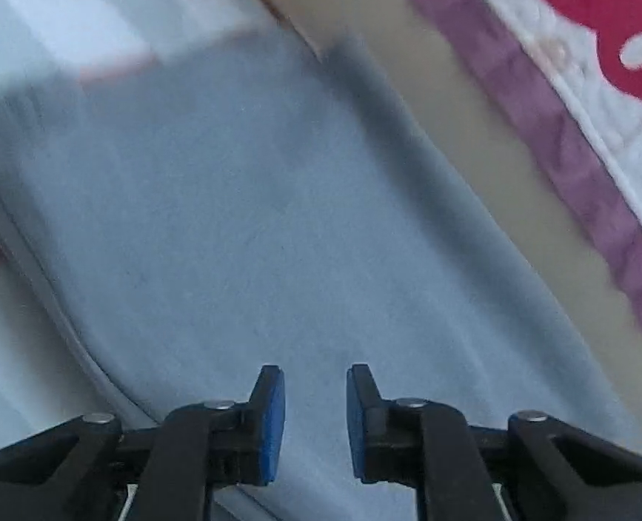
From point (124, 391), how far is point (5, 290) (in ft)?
0.182

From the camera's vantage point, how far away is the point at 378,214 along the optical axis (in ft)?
1.194

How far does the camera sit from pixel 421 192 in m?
0.401

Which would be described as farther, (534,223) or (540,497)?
(534,223)

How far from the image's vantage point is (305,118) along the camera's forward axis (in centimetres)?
36.5

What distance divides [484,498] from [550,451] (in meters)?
0.020

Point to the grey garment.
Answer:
(230, 238)

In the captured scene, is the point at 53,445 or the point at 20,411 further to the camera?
the point at 20,411

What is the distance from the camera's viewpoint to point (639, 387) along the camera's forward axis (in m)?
0.476

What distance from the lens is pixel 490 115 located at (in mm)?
429

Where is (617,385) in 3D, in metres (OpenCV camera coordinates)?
(0.292, 0.123, 0.485)

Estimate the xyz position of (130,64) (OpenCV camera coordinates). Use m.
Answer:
(-0.103, -0.107, 0.279)

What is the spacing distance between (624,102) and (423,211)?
7.27 inches

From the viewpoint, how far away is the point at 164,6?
331 mm

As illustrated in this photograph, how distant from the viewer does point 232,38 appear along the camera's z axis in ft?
1.196

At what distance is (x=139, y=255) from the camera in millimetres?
217

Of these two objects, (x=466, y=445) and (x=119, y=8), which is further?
(x=119, y=8)

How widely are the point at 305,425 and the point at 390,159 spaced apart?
23.1 cm
